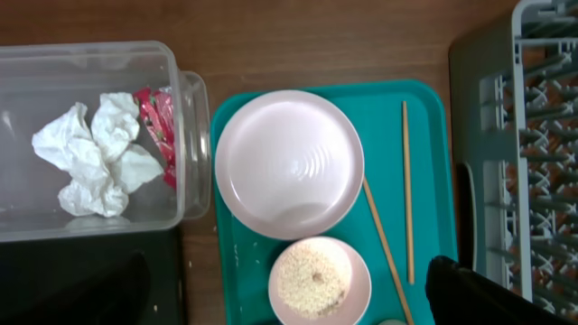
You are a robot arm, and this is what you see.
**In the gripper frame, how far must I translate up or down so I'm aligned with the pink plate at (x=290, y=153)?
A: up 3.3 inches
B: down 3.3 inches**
B

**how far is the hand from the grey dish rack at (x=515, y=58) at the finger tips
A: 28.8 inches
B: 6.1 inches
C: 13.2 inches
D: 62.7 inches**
C

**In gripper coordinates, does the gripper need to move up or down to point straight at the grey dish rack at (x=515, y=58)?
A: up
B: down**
A

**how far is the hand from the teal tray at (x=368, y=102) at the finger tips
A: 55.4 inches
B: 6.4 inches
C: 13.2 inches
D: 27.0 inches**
C

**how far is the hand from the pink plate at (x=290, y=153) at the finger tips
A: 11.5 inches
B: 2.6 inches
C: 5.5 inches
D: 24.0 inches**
A

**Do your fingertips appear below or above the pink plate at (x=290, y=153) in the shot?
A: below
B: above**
A

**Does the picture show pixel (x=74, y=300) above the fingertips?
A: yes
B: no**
B

